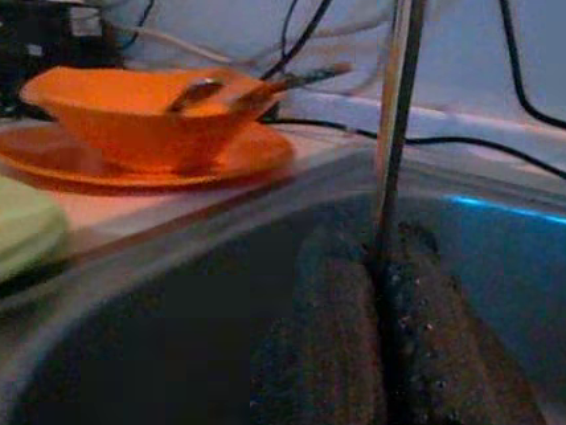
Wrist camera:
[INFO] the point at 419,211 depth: 0.40 m
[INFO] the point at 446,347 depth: 0.06 m
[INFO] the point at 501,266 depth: 0.38 m
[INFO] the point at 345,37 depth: 0.51 m
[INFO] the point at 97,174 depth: 0.39 m
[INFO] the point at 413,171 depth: 0.42 m
